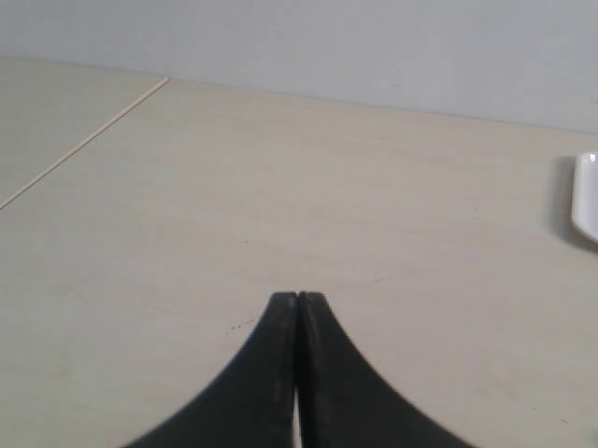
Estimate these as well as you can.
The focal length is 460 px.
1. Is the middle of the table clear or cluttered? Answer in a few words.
It is clear.
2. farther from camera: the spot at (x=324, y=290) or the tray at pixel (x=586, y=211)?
tray at pixel (x=586, y=211)
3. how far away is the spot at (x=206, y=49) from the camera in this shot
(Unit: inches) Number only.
26.8
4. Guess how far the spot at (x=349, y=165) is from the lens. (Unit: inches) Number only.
20.8
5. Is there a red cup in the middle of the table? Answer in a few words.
No, there isn't.
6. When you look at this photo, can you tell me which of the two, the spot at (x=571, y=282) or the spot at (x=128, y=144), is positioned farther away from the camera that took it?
spot at (x=128, y=144)
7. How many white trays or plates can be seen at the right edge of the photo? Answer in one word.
One
